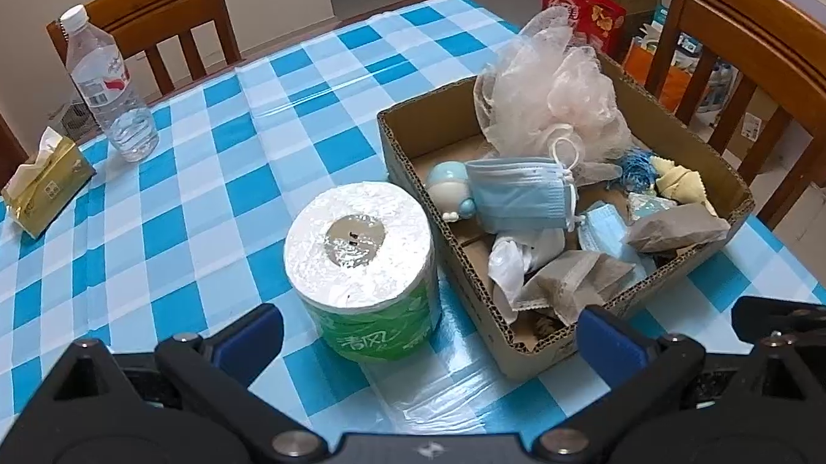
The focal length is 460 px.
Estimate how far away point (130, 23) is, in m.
0.737
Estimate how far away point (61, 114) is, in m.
1.513
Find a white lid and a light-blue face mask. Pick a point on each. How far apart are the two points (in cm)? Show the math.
White lid: pixel (75, 16), depth ≈ 36.0 cm
Light-blue face mask: pixel (528, 193), depth ≈ 32.8 cm
Offset across the image ≈ 50.4 cm
Depth offset = 36.0 - 32.8 = 3.2 cm
Straight-line distance = √(offset across the image² + depth offset²) = √(50.4² + 3.2²) = 50.5 cm
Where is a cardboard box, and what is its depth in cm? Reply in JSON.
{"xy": [433, 127], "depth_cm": 44.2}
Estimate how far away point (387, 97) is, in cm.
54.8
